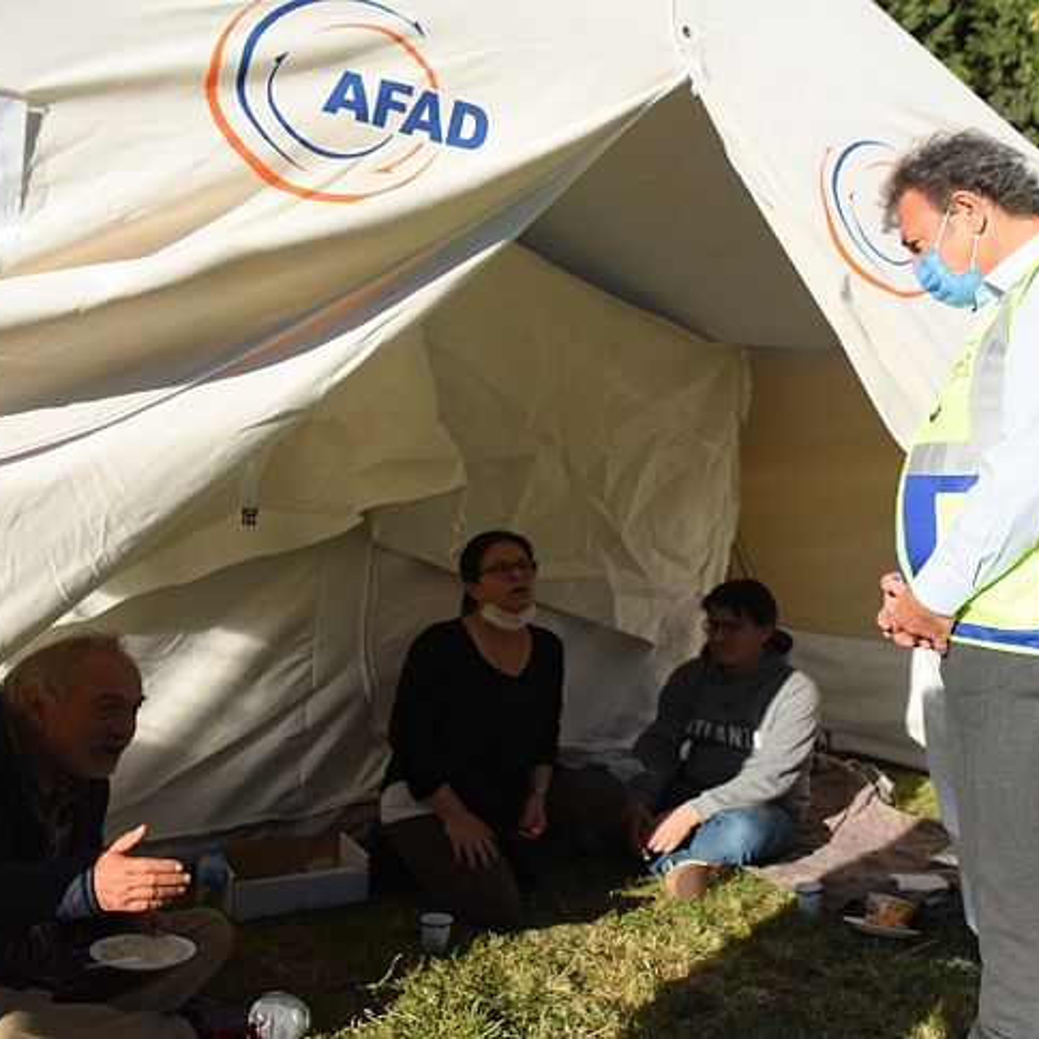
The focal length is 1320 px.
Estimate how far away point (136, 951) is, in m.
2.660
